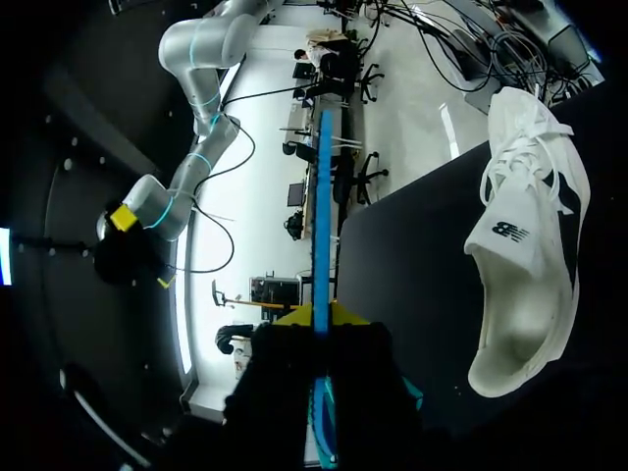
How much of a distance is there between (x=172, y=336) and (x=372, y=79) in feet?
16.162

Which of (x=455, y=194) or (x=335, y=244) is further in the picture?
(x=335, y=244)

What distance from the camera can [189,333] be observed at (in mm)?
2659

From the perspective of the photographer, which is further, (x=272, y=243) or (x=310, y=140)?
(x=272, y=243)

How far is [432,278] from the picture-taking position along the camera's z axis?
309mm

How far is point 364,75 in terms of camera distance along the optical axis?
2.466m

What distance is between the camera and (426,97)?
1.316 m

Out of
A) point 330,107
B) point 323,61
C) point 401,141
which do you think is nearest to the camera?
point 401,141

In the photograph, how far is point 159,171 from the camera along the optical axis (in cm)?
240.6

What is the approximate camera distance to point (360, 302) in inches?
23.86

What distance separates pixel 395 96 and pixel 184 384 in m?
5.327

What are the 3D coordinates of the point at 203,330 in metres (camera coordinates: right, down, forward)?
(-1.870, 1.617, 2.717)

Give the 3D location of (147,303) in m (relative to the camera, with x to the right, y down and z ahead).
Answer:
(-2.760, 1.176, 2.336)

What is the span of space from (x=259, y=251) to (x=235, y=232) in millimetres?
469

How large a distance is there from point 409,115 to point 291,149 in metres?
1.329

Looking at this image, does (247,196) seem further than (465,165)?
Yes

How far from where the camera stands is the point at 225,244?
9.556 feet

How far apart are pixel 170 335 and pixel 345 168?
11.787ft

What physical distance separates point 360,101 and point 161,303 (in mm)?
4592

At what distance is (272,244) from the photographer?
303.1 centimetres

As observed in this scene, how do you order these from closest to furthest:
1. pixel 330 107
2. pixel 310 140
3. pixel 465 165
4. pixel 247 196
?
pixel 465 165, pixel 310 140, pixel 247 196, pixel 330 107

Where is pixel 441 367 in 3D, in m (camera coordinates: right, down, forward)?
(0.195, 0.217, 0.232)

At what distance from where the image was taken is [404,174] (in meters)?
1.727
